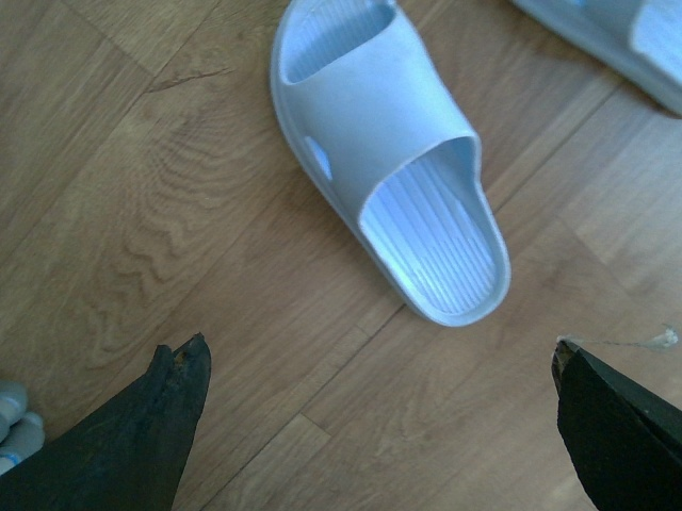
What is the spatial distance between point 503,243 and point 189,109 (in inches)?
9.58

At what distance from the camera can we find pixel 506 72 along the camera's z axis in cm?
29.4

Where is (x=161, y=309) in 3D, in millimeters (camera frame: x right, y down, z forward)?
(-131, 35, 310)

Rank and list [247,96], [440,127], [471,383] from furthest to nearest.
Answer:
[471,383] → [247,96] → [440,127]

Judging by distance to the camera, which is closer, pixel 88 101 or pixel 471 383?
pixel 88 101

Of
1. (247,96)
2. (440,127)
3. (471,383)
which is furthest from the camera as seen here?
(471,383)

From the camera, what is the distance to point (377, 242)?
285 millimetres

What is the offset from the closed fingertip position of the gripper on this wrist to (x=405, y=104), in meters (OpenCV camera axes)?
(0.026, -0.106, 0.127)

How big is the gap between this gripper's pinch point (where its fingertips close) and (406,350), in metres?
0.242

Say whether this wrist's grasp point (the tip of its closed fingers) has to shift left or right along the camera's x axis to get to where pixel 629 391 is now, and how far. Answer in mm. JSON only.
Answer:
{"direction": "right", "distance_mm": 46}

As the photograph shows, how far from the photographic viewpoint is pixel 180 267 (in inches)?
11.95

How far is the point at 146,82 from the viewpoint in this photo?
0.270 meters

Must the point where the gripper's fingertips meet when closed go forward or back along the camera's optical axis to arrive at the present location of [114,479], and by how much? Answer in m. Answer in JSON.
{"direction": "back", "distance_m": 0.038}

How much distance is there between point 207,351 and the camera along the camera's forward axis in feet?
0.340

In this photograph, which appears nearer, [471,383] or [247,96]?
[247,96]

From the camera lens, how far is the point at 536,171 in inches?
12.31

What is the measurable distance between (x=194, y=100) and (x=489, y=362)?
29.4 cm

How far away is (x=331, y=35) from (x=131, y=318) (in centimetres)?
23.8

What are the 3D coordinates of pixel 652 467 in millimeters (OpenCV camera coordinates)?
(53, 35, 71)

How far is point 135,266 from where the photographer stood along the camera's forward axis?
0.987 ft

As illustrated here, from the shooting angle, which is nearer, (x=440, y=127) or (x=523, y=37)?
(x=440, y=127)

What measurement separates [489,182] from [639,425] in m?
0.260

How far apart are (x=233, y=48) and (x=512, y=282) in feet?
0.855

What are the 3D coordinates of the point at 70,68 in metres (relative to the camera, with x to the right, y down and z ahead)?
(-0.169, -0.121, 0.264)

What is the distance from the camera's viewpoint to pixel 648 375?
36.6cm

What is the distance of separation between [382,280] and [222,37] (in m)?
0.197

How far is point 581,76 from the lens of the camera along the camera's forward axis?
0.300 metres
